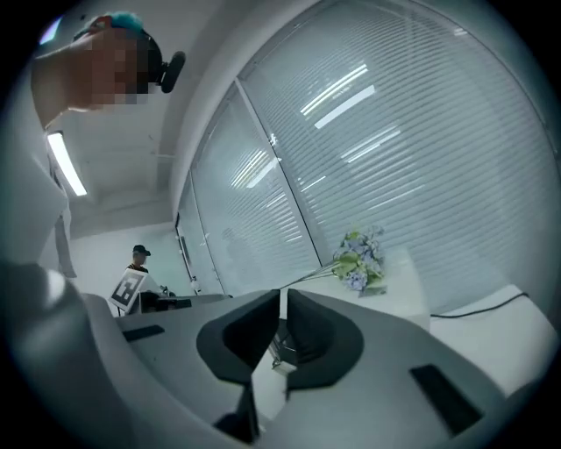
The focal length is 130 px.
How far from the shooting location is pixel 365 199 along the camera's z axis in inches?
14.48

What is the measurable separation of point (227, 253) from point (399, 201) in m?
1.05

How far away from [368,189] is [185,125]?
8.079 ft

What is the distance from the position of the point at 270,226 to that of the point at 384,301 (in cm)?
54.1

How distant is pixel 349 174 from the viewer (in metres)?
0.39

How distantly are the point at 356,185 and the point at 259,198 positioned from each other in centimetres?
44.7

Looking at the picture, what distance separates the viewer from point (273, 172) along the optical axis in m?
0.58

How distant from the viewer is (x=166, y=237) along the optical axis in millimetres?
2699

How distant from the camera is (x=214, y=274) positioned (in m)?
1.23

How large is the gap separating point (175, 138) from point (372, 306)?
123.16 inches

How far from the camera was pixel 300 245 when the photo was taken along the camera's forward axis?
21.44 inches

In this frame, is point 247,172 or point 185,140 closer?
point 247,172

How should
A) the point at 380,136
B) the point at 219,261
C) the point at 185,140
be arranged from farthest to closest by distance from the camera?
the point at 185,140
the point at 219,261
the point at 380,136

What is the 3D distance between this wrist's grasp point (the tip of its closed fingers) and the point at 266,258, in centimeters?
60.4

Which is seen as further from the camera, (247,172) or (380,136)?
(247,172)

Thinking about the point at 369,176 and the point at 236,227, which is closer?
the point at 369,176

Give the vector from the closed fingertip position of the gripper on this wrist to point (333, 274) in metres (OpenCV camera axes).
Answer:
(0.136, 0.073, 0.202)

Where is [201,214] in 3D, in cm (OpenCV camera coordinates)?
(-84.4, -10.5, 125.5)

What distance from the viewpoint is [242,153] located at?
710mm

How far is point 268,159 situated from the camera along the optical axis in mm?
587

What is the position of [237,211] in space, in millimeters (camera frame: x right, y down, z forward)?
(-275, -79, 798)

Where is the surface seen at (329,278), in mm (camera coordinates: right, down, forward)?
(116, 134, 305)

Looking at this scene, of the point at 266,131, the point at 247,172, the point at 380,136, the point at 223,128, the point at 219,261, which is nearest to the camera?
the point at 380,136

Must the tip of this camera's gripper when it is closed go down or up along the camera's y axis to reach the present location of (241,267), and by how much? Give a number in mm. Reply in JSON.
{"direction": "down", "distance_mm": 239}

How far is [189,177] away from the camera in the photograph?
1.42 metres

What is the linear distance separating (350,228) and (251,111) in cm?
78.0

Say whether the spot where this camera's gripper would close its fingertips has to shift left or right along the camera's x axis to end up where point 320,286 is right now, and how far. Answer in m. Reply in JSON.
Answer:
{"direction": "right", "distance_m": 0.096}
